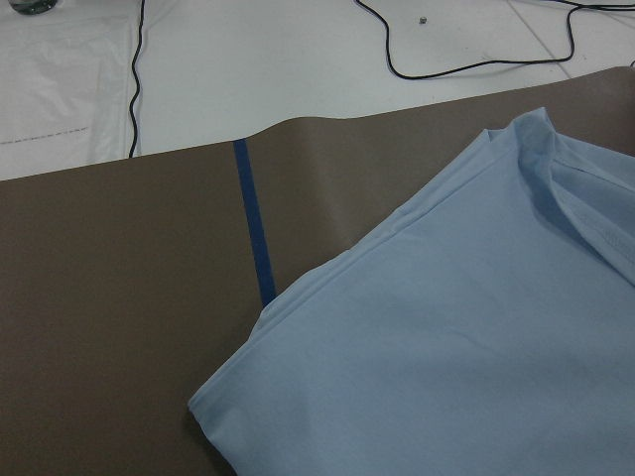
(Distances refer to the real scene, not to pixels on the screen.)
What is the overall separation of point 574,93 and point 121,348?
1.335ft

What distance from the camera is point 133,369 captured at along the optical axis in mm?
273

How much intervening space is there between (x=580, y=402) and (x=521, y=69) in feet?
1.501

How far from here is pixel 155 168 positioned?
35.8 cm

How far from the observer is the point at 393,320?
0.939 feet

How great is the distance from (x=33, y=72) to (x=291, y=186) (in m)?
0.456

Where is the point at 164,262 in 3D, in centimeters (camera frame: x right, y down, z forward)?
(-10.4, 1.5, 31.3)

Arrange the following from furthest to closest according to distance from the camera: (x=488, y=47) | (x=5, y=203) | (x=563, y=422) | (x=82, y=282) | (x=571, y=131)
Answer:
(x=488, y=47), (x=571, y=131), (x=5, y=203), (x=82, y=282), (x=563, y=422)

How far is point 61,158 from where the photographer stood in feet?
1.660

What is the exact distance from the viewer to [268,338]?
0.274 meters

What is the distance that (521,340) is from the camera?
0.911 feet

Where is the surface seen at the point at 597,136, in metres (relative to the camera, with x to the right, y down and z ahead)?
(0.224, -0.084, 0.368)

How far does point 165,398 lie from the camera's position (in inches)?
10.40

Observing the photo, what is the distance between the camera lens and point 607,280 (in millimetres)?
298

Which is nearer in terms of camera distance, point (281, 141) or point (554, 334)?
point (554, 334)

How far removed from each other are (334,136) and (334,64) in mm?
259

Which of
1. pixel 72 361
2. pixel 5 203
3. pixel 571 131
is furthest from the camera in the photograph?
pixel 571 131

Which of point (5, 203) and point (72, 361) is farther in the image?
point (5, 203)

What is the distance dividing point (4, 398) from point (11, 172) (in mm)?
320

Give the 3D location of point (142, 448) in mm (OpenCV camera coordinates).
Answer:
(-95, 113, 250)

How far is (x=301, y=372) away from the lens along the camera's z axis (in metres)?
0.269

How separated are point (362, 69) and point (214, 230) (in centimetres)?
35.7

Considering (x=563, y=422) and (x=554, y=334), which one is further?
(x=554, y=334)
